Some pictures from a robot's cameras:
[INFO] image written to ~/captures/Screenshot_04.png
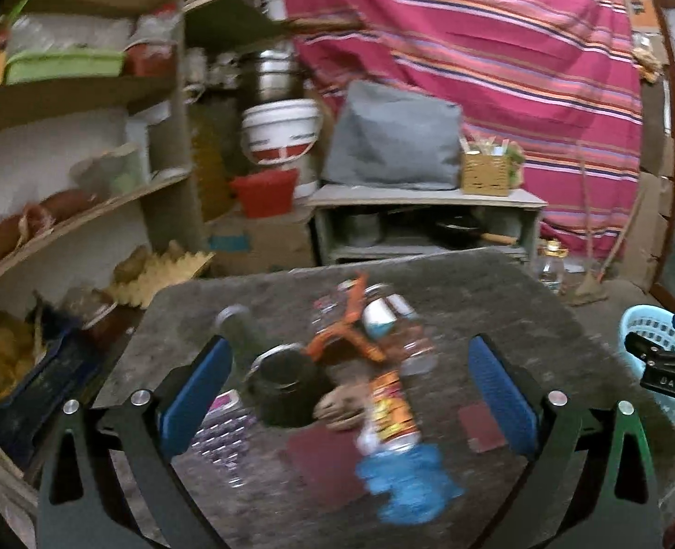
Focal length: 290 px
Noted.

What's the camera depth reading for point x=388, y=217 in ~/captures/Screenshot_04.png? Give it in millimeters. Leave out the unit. 1058
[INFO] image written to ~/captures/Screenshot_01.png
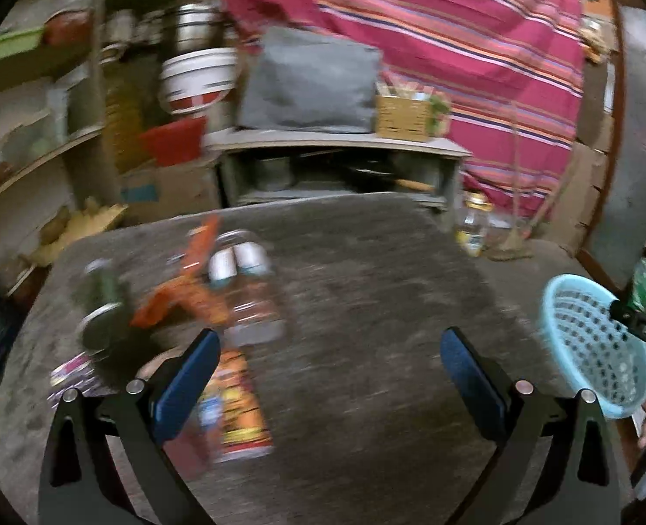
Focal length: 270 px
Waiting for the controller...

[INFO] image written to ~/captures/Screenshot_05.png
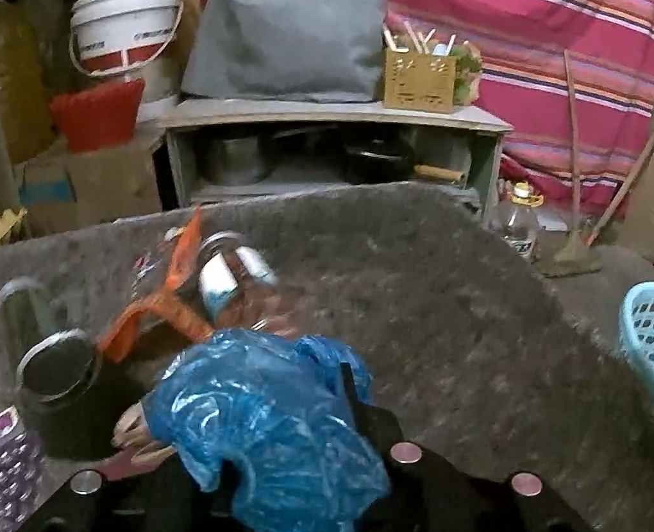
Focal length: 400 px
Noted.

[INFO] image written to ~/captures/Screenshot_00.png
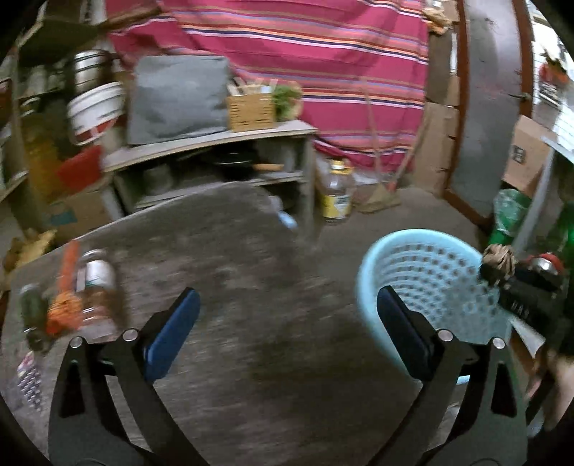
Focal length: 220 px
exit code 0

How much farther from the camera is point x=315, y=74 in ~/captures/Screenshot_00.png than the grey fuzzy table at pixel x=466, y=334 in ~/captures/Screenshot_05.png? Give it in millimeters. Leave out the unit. 620
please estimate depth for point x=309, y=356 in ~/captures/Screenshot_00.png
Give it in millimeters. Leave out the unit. 184
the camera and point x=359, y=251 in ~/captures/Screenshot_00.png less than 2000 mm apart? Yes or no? Yes.
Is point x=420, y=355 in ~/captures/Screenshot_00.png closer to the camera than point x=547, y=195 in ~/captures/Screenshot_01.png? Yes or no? Yes.
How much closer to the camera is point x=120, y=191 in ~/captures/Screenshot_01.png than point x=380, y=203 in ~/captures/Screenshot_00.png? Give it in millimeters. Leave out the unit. 611
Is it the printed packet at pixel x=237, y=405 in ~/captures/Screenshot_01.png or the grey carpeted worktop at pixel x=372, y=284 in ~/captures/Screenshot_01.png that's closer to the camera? printed packet
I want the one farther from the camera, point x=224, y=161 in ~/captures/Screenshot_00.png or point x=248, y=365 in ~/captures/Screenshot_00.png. point x=224, y=161 in ~/captures/Screenshot_00.png
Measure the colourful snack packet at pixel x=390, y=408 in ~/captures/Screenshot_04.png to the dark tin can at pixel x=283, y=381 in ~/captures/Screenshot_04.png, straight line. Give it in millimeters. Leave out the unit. 97
